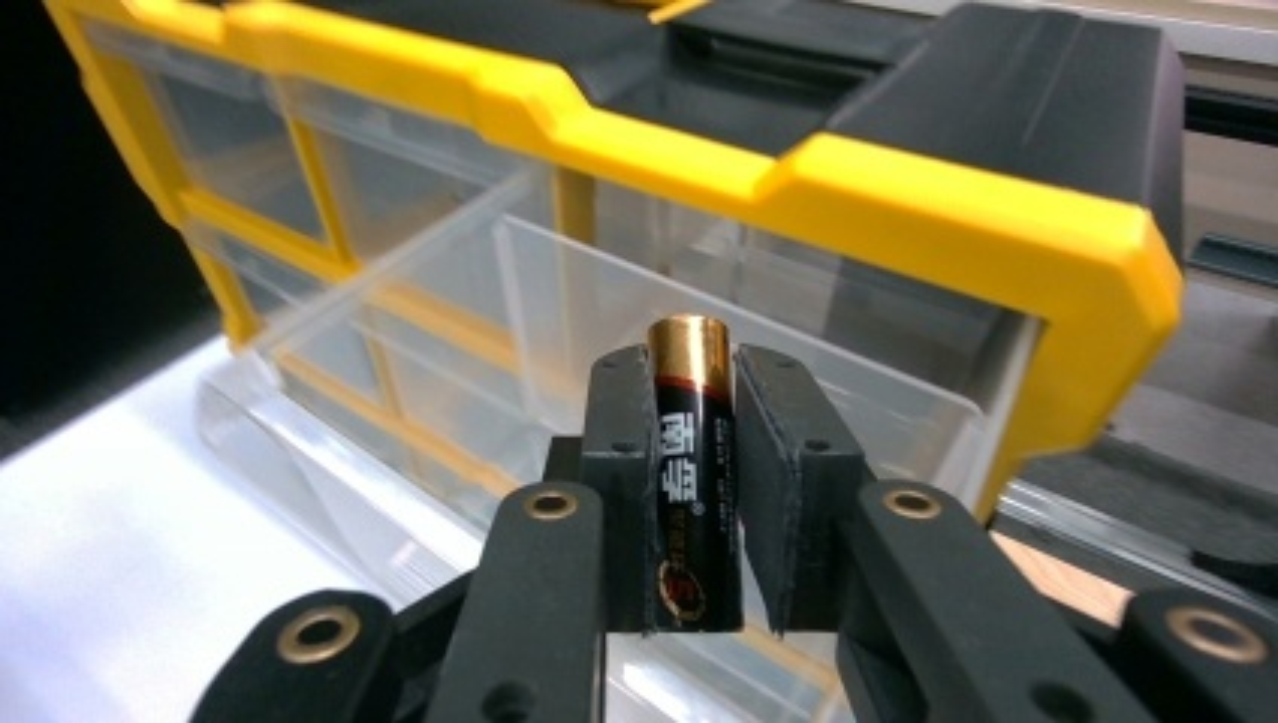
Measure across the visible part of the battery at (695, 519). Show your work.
True size ~ 5.2 cm
Edges: (691, 317), (698, 630)
Size in the image = sqrt((698 - 691)**2 + (630 - 317)**2) = 313 px
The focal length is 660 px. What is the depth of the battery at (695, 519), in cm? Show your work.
Depth = focal length * true size / size in the image = 660 * 5.2 / 313 = 11.0 cm
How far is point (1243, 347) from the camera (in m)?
1.526
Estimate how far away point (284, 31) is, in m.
0.199
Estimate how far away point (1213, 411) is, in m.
1.380
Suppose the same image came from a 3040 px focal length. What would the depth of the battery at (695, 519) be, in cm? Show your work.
Depth = focal length * true size / size in the image = 3040 * 5.2 / 313 = 50.5 cm
